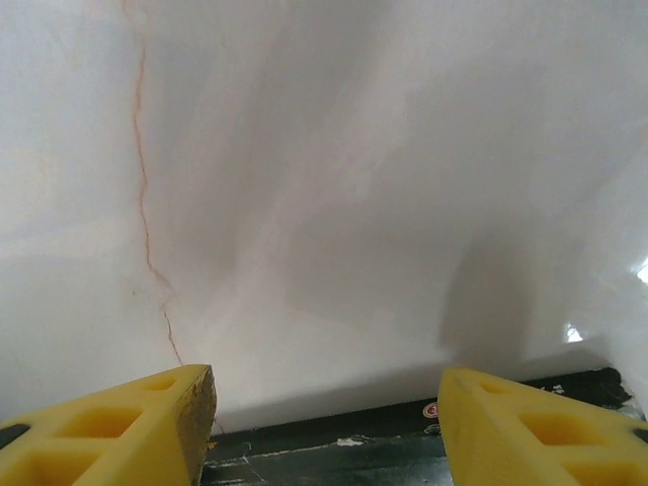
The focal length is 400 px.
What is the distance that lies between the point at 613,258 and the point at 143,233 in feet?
0.405

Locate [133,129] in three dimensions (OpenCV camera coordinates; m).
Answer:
(-0.054, -0.032, 0.114)

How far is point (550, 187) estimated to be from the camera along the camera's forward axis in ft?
0.274

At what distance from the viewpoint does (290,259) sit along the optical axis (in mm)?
108

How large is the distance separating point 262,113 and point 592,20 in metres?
0.072

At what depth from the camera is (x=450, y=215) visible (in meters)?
0.092

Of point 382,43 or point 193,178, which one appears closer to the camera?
point 382,43

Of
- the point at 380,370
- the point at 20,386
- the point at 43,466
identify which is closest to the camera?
the point at 43,466

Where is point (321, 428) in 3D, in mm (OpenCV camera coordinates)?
(0, 54, 114)

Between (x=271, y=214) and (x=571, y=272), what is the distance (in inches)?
2.85

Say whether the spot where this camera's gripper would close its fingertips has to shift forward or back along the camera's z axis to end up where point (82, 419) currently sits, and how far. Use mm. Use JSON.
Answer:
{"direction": "back", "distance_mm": 25}

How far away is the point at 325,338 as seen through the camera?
4.37 inches

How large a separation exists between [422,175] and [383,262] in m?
0.023

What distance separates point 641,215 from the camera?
8.0cm

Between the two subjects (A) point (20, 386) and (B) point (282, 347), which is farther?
(A) point (20, 386)

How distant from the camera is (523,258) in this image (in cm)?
8.9

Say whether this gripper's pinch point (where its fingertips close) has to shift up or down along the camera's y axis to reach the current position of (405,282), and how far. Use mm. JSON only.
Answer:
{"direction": "up", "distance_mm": 24}

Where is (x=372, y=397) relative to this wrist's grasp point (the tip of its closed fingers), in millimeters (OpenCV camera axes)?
(13, 10, 18)

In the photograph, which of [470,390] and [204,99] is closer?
[470,390]

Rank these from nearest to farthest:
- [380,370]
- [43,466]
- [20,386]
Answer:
[43,466]
[380,370]
[20,386]

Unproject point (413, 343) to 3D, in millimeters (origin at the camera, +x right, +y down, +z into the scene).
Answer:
(24, 26, 103)

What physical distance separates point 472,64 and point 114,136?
99 millimetres

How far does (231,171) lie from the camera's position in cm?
10.7

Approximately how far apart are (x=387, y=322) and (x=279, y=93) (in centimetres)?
6.4

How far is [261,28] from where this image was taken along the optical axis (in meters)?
0.095

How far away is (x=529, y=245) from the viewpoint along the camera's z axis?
0.288 ft

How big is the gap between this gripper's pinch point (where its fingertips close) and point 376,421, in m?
0.024
